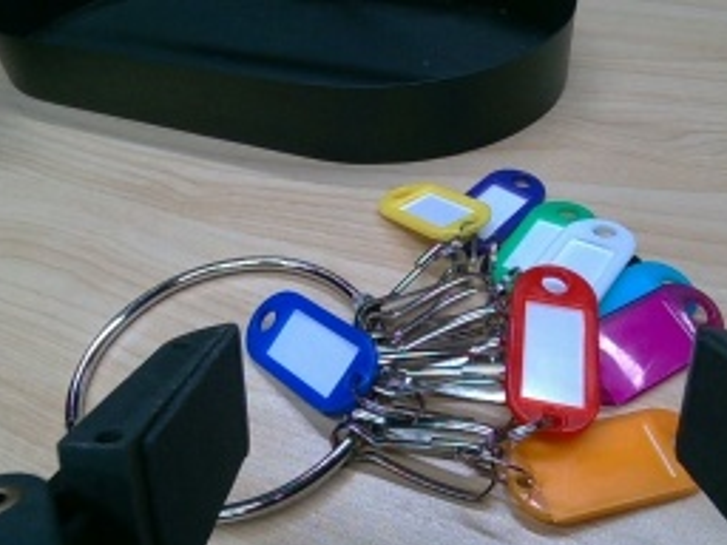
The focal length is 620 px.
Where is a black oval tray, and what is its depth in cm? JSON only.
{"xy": [157, 72], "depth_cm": 23.6}
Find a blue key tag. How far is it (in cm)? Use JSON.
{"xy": [316, 353], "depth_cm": 15.3}
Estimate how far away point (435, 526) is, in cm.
13.2
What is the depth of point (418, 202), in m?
0.198
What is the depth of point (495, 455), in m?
0.133
